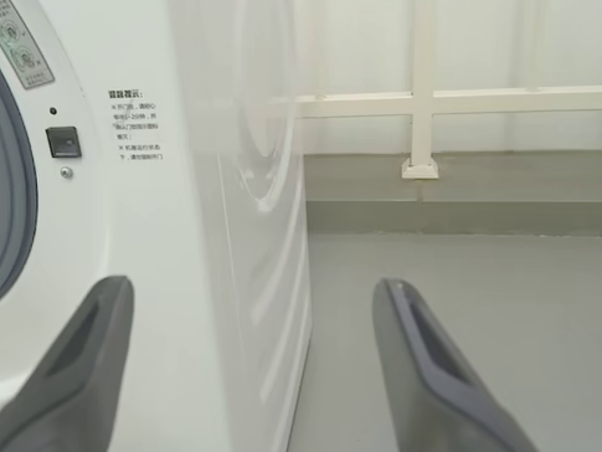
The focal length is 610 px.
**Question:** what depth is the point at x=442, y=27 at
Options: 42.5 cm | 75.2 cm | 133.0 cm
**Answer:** 133.0 cm

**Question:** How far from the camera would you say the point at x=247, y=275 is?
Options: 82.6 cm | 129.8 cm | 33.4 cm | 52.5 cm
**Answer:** 52.5 cm

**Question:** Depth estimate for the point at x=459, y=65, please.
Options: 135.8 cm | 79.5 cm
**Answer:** 135.8 cm

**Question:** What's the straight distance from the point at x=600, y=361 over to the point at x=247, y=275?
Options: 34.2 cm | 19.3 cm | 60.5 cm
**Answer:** 60.5 cm

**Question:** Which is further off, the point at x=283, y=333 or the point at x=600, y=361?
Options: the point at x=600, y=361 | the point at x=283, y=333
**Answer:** the point at x=600, y=361

